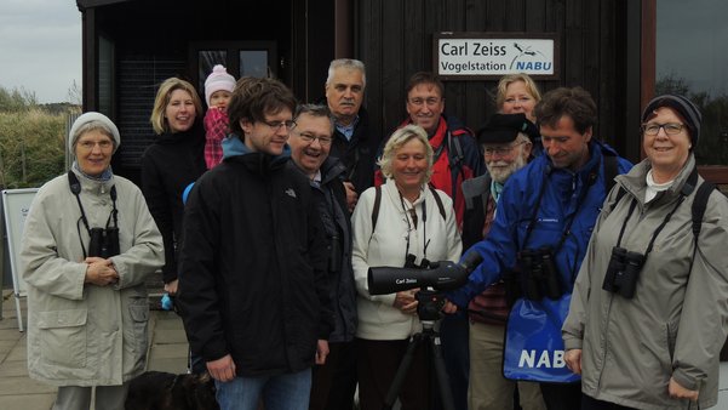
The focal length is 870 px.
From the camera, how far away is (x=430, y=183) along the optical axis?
418 centimetres

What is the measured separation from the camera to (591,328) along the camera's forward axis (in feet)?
9.86

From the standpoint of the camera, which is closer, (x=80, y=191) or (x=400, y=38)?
(x=80, y=191)

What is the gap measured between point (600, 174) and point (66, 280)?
7.29 ft

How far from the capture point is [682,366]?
2.73 m

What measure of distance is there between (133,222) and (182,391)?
0.80m

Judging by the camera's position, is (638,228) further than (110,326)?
No

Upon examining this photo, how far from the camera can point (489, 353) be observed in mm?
3732

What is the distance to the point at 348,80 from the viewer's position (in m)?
4.29

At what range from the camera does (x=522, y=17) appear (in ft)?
16.0

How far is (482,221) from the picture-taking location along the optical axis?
389cm

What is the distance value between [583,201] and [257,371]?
1.38 m

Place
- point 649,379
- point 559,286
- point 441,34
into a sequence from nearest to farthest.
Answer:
point 649,379
point 559,286
point 441,34

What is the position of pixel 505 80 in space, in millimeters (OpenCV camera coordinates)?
(697, -611, 4289)

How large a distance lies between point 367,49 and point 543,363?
2.24 meters

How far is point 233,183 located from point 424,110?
4.75 feet

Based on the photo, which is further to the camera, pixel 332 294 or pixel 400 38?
pixel 400 38

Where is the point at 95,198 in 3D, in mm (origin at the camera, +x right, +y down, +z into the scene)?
(-1188, -29, 3854)

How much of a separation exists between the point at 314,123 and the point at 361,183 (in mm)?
651

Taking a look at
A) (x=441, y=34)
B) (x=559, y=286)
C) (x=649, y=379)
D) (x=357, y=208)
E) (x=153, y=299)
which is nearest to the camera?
(x=649, y=379)

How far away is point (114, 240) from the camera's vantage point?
3.83 metres

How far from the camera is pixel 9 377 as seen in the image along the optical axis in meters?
5.93

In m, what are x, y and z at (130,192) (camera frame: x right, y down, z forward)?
(-1.06, -0.06, 3.97)
